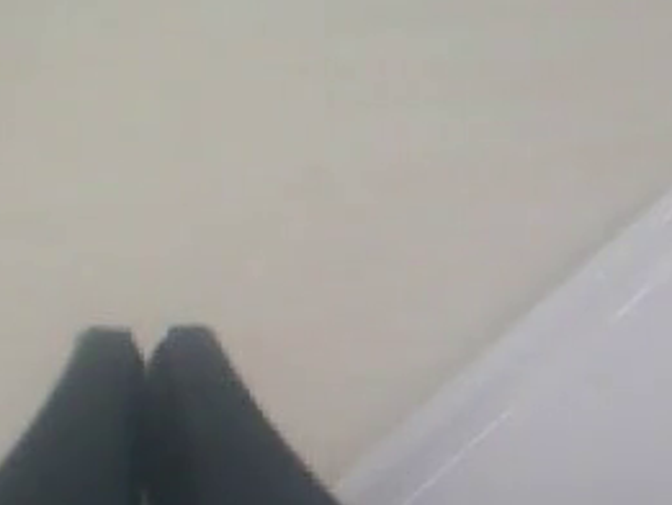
Of the two, the spot at 601,336 and the spot at 207,145, the farther is the spot at 207,145.
In this photo, of the spot at 361,490 and the spot at 500,127, the one closer to the camera is the spot at 361,490.
The estimated depth of the spot at 436,21 from the camera is 528 mm.
The spot at 302,29 sits 528 mm from the camera.
From where the picture was taken, the spot at 549,47 is about 510 mm away.
A string stretched from the spot at 361,490 to the spot at 601,336 would measure 91 mm.
